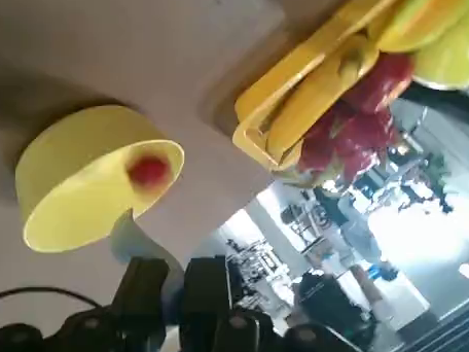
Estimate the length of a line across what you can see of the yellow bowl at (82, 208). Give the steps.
Physical size: about 9.4 cm
Edge pixels: (23, 214), (159, 131)
Apparent size = sqrt((159 - 23)^2 + (214 - 131)^2) = 159 px
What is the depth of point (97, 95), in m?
0.251
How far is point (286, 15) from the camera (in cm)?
31.5
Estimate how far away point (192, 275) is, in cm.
13.1
